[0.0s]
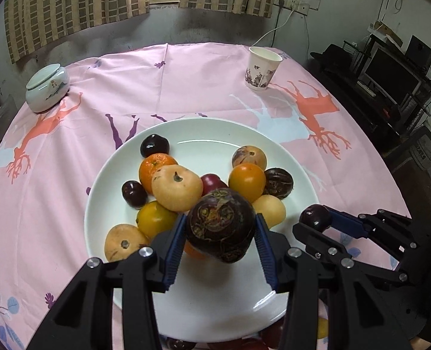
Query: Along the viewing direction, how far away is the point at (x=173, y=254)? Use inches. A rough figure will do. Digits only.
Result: 3
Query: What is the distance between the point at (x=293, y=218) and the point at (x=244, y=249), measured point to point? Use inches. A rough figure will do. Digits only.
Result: 5
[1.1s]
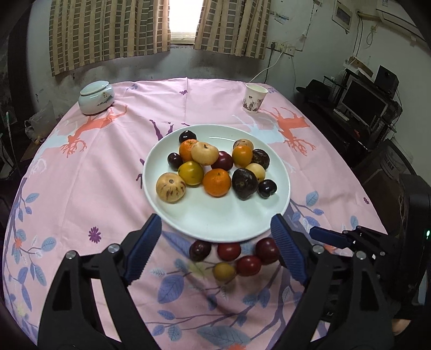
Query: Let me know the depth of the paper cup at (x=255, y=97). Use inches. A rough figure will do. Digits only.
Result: 18
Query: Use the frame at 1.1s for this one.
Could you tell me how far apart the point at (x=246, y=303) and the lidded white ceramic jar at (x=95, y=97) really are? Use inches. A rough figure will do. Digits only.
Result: 24
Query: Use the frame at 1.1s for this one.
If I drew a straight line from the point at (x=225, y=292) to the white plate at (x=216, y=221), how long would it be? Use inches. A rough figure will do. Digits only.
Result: 4
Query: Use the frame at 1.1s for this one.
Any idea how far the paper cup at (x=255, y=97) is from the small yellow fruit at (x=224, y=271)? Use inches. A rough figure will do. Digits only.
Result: 18
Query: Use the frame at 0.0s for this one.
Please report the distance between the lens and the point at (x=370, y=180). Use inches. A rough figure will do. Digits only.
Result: 10
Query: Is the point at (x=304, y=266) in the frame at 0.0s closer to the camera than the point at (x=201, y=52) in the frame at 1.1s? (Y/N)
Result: Y.
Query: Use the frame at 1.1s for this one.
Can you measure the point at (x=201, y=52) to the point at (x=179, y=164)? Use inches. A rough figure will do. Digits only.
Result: 39
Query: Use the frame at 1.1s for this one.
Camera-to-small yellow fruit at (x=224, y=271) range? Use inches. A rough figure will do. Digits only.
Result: 7
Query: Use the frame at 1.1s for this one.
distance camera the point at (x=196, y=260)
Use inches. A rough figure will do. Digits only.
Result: 8
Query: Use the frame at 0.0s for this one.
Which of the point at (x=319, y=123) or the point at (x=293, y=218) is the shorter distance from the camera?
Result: point at (x=293, y=218)
